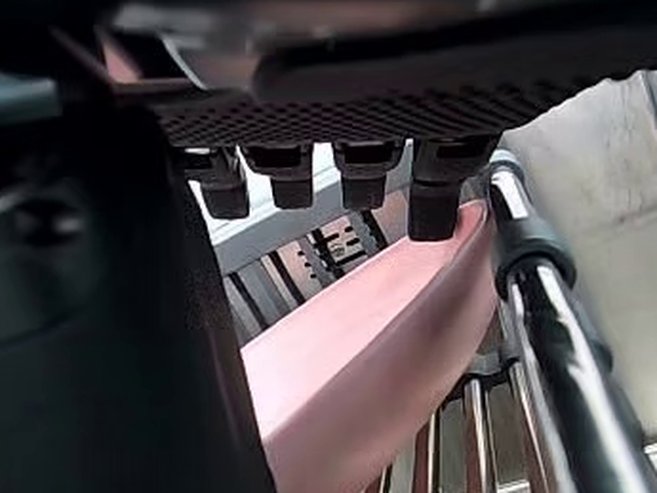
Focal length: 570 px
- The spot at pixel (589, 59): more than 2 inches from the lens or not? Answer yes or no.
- Yes
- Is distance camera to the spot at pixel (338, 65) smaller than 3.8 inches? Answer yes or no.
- Yes
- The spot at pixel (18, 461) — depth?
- 1.9 inches or so.
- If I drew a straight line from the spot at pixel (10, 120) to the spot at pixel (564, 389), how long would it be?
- Close to 2.6 inches.
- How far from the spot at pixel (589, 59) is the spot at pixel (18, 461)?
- It comes to 2.6 inches.
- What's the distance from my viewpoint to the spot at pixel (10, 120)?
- Estimated at 2.0 inches.
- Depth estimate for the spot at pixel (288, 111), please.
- Roughly 2.9 inches.
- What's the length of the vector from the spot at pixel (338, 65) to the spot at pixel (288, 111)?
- About 0.6 inches, straight-line.
